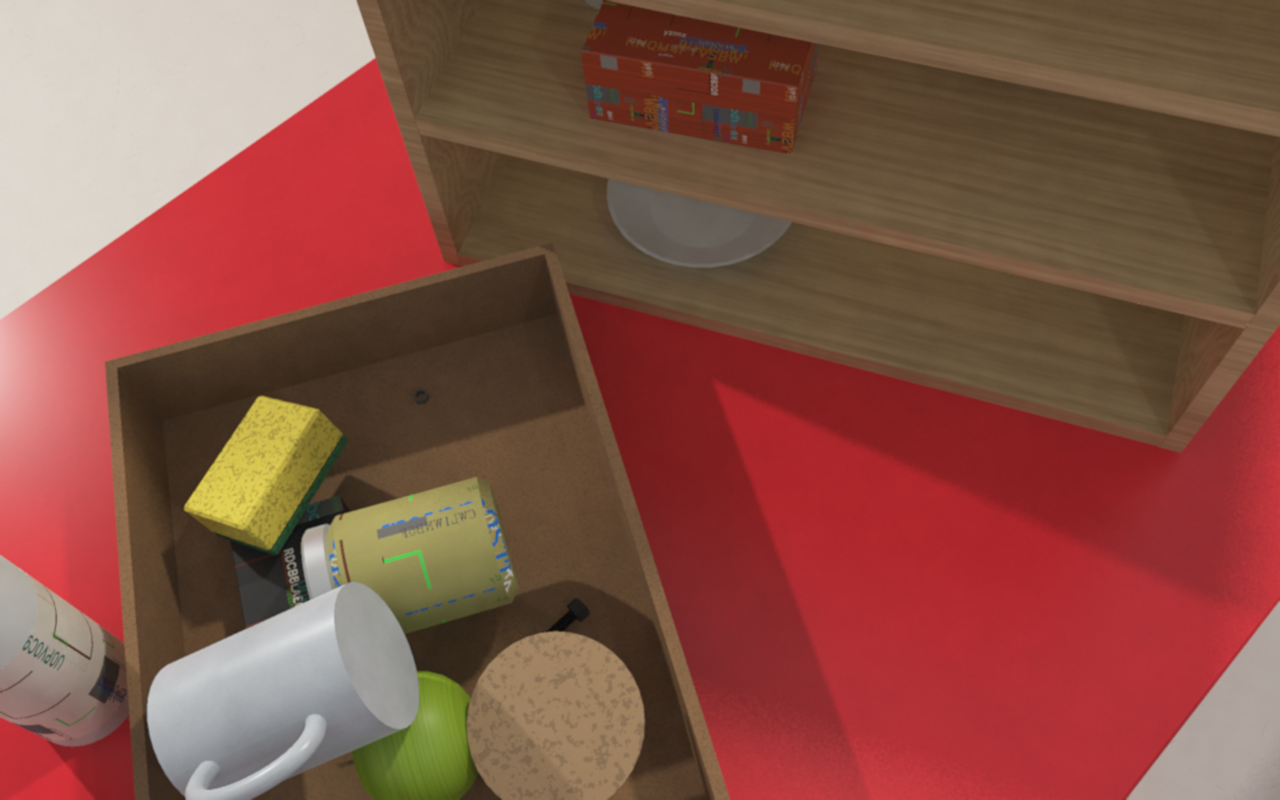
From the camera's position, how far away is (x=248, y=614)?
2.339 feet

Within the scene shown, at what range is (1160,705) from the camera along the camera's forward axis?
686 mm

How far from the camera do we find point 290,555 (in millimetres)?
731

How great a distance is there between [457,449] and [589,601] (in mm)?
143

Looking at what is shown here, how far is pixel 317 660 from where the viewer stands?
568 mm

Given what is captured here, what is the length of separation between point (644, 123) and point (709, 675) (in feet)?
1.113

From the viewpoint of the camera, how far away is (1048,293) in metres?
0.814

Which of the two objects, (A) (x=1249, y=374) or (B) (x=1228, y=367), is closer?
(B) (x=1228, y=367)

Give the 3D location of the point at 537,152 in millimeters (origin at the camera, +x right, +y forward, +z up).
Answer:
(-63, 723, 153)

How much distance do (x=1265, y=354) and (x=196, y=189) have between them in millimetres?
798

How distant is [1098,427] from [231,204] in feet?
2.166

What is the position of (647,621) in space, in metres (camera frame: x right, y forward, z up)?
(0.005, 0.725, -0.137)

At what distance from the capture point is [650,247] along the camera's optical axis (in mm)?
829

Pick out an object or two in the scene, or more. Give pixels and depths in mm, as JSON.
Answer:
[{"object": "sponge", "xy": [267, 474], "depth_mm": 703}, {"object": "jar", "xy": [419, 554], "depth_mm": 649}]

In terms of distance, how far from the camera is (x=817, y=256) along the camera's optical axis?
84.0 centimetres

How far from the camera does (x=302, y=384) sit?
0.824 m

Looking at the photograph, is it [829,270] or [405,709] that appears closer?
[405,709]

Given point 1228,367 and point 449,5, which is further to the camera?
point 449,5
